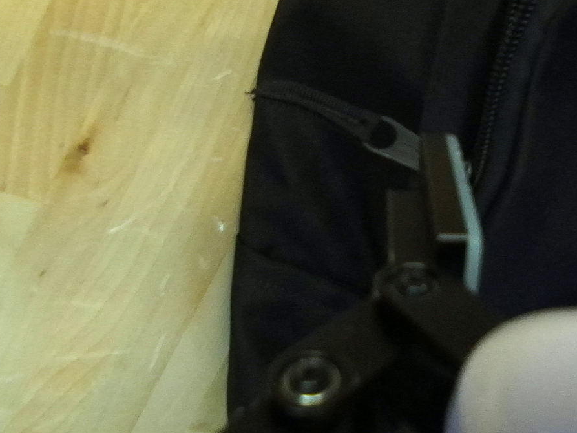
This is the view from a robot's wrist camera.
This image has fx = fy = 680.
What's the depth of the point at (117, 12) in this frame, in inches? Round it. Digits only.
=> 10
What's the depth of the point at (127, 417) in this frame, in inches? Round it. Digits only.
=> 14
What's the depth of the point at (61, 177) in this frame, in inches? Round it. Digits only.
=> 11
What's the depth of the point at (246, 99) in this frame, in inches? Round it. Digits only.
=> 12
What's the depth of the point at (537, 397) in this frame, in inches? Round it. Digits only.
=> 3
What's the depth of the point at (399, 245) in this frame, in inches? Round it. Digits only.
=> 5
